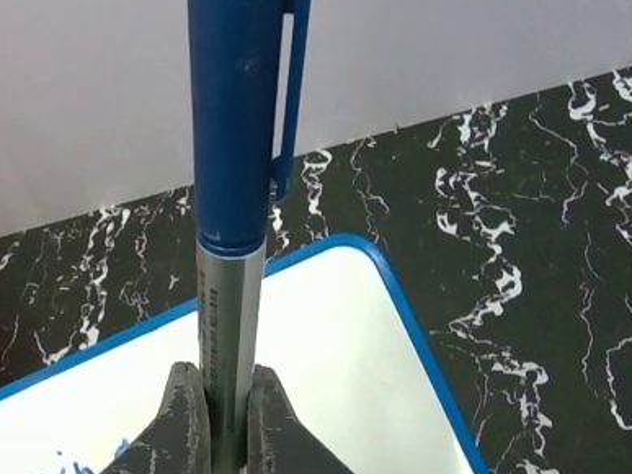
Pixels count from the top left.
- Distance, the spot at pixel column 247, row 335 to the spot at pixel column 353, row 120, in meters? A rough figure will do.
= 0.50
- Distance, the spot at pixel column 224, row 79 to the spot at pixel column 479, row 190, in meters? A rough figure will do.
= 0.46
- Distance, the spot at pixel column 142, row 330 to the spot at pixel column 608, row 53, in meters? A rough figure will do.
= 0.46
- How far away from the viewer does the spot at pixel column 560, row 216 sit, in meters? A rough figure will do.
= 0.47
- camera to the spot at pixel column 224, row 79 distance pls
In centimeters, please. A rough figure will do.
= 7
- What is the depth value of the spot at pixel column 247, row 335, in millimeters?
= 107
